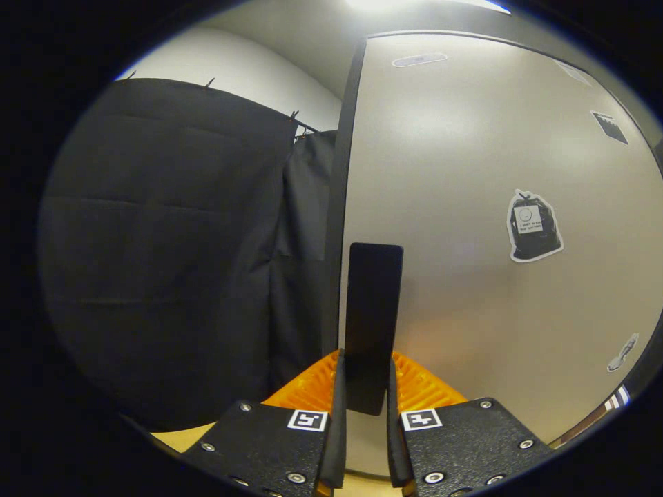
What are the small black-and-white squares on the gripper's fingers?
Printed fiducial markers
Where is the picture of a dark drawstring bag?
It is on the front of the large pale panel.
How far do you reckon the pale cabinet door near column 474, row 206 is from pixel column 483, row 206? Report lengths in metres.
0.007 metres
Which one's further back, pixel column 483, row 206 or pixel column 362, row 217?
pixel column 362, row 217
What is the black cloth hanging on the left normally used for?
Screening off an area or blocking light
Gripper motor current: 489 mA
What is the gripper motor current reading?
489 mA
